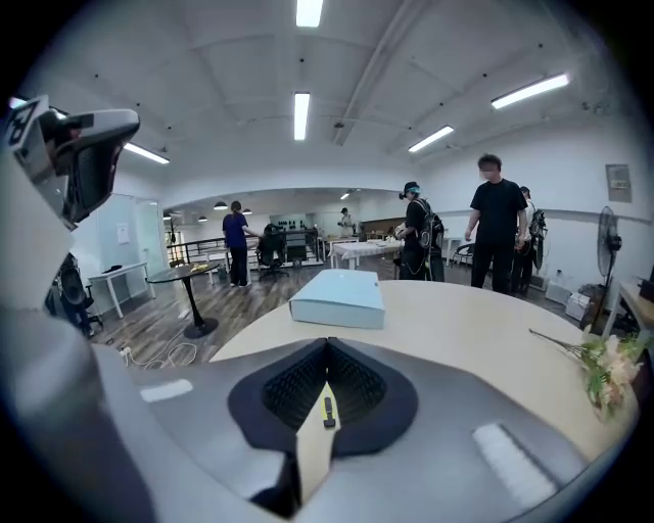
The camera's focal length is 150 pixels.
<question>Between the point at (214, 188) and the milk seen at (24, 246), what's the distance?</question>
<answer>milk not visible</answer>
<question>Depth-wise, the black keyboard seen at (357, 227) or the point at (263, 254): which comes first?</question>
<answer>black keyboard not visible</answer>
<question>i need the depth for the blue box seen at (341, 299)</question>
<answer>1.2 ft</answer>
